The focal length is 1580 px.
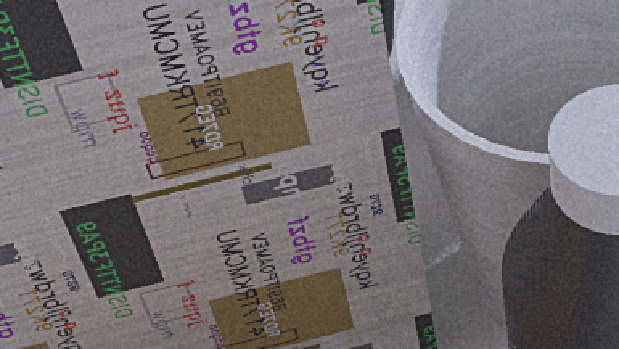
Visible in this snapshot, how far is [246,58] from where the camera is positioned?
35.7 cm

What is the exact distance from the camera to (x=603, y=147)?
31.9cm

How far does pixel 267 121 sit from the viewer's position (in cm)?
37.4

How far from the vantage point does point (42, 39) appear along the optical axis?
0.342m
